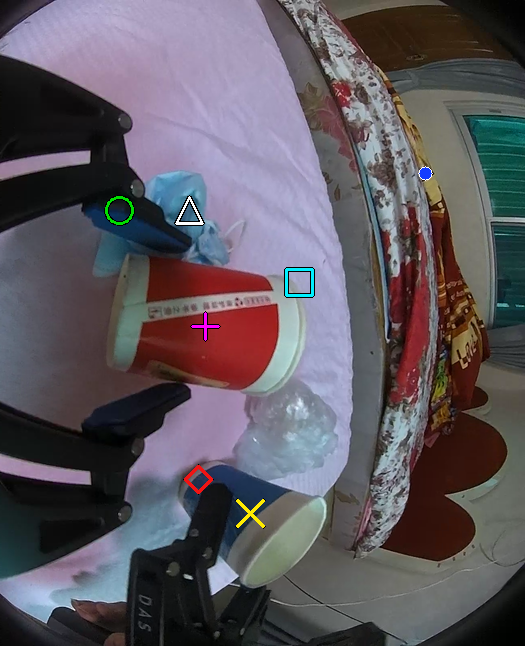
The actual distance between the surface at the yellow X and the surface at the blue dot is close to 120.0 centimetres.
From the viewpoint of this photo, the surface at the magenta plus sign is 9.2 centimetres away.
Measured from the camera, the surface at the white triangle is 10.2 centimetres away.
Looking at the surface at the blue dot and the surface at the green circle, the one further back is the surface at the blue dot.
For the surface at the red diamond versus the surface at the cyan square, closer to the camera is the surface at the red diamond.
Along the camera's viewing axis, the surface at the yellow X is 10.2 centimetres out.
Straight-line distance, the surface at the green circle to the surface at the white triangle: 4.2 centimetres.
